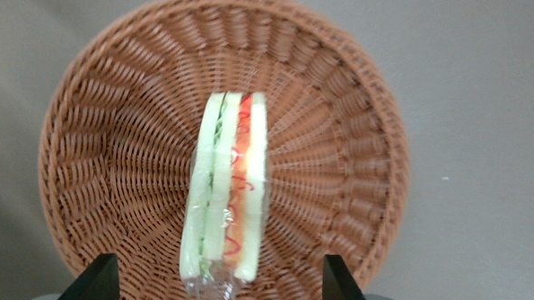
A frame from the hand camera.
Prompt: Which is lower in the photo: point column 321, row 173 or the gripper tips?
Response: In the photo, the gripper tips appear lower than point column 321, row 173.

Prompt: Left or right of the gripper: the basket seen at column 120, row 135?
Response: My answer: left.

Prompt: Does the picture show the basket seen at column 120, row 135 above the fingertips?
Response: Yep.

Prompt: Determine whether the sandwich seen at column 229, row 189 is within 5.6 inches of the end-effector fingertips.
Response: Yep

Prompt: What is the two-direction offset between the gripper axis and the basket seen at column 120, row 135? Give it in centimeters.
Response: Move 10.3 centimeters to the left and 3.8 centimeters up.

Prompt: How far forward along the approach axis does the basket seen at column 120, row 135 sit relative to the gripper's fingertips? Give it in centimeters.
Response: The basket seen at column 120, row 135: 16.0 centimeters.

